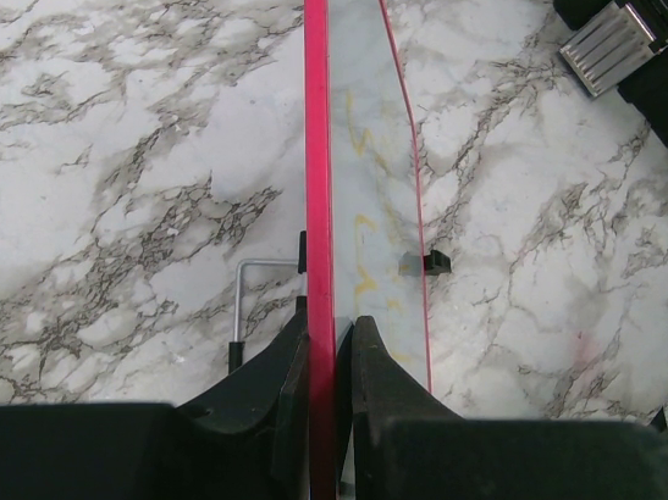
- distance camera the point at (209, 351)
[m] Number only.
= 0.358
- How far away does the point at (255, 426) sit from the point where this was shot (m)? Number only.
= 0.063
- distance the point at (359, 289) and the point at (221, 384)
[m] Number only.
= 0.071
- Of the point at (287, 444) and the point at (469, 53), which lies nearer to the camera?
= point at (287, 444)
